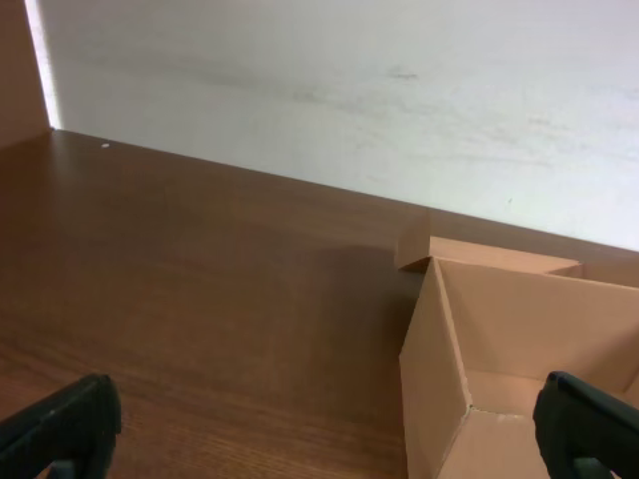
From the viewpoint of this photo, the point at <565, 410> is 8 centimetres away.
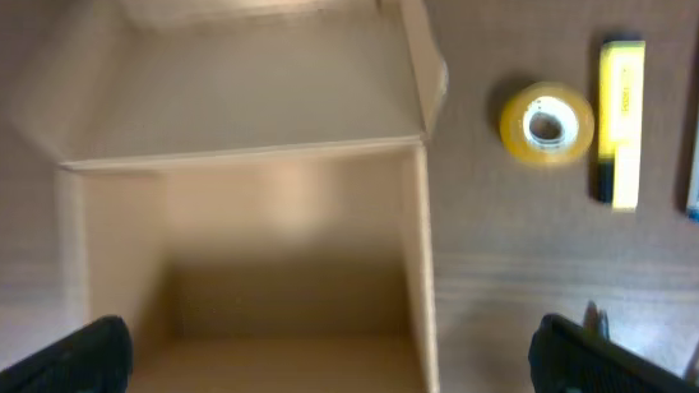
From the viewpoint of this photo, the point at <387, 162> is 31 centimetres away.
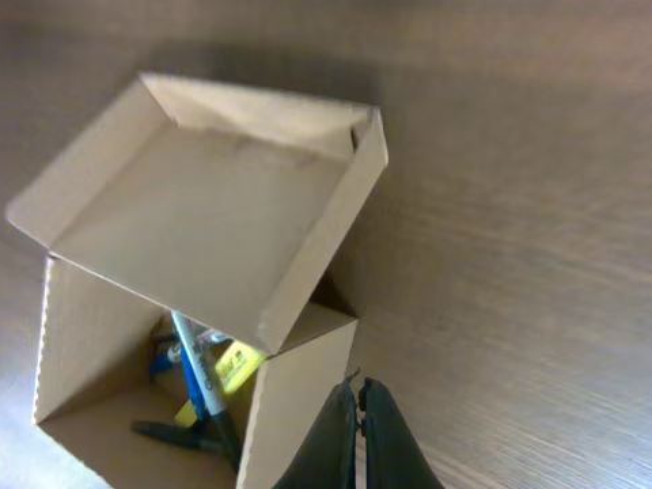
From the viewpoint of this photo, the point at <390, 31> is 29 centimetres away.
